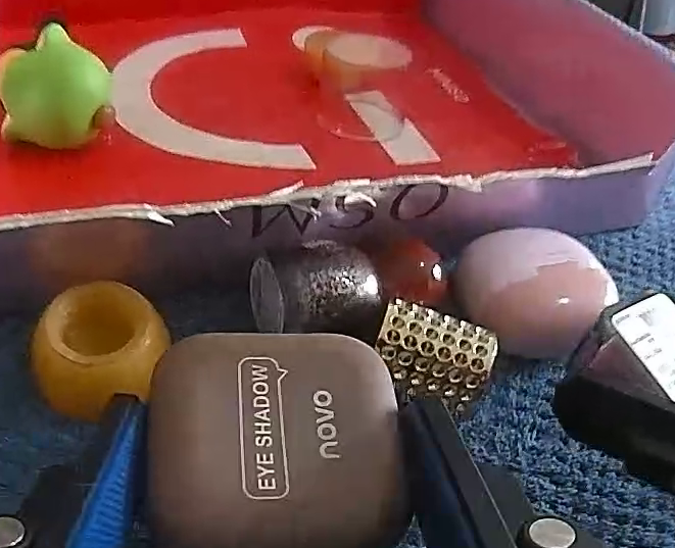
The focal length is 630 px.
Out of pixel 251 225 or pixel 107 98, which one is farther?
pixel 107 98

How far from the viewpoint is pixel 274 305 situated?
0.16 metres

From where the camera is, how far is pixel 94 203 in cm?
20.1

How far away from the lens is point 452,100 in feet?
0.99

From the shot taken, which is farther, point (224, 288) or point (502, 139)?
point (502, 139)

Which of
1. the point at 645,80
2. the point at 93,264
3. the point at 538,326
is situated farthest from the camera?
the point at 645,80

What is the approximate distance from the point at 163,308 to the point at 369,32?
0.786 feet

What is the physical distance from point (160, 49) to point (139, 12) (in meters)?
0.04

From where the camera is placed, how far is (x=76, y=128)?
0.21 meters

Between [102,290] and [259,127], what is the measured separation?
12.7cm

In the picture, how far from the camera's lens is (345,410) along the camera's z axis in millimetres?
115

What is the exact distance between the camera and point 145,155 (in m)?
0.23

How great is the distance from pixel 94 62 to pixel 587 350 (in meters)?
0.19

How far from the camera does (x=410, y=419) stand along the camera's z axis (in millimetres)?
113

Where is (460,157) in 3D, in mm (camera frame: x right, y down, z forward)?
(52, -49, 261)

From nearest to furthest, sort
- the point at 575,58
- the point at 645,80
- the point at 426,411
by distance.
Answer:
1. the point at 426,411
2. the point at 645,80
3. the point at 575,58

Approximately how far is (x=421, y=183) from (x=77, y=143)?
12.9 cm

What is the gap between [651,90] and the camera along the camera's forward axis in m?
0.24

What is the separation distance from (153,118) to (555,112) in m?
0.19

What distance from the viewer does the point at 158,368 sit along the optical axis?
0.388 ft

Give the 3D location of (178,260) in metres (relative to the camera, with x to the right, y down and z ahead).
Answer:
(-0.042, -0.003, 0.161)

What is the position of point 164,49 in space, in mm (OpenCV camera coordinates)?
(-86, -115, 299)

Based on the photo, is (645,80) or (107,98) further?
(645,80)
